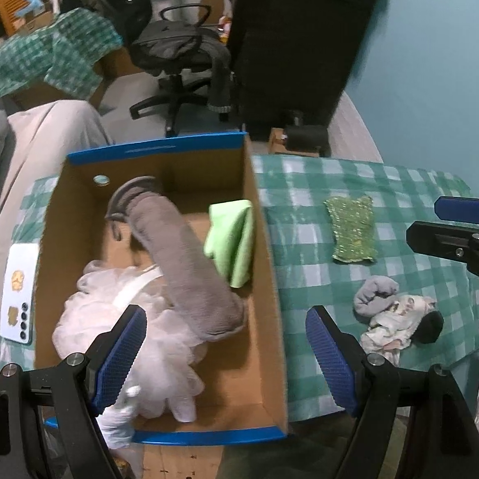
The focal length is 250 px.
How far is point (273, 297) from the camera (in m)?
0.199
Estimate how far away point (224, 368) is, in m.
0.270
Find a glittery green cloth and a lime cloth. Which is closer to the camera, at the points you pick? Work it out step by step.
Glittery green cloth: at (352, 218), depth ≈ 33.5 cm
Lime cloth: at (229, 240), depth ≈ 25.6 cm
Comparison: 25.6 < 33.5
Closer to the camera: lime cloth
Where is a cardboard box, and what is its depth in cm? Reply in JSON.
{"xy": [241, 407], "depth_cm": 24.2}
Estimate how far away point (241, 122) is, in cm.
115.7
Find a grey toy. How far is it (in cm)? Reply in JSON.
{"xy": [200, 294], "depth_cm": 21.8}
